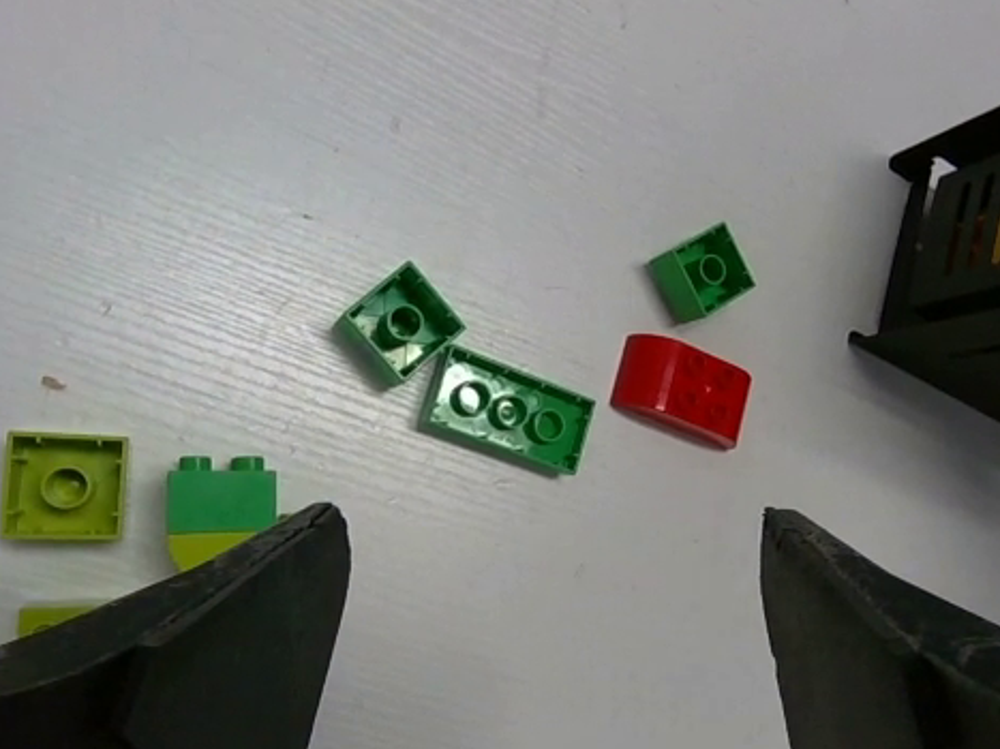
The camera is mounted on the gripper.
To withdraw sideways from the lime square brick at (63, 484), should the gripper move to the left or to the right? -> Right.
hey, in this photo is the red rounded brick at (682, 388) on the left or right side of the long green brick at (508, 409)? -> Right.
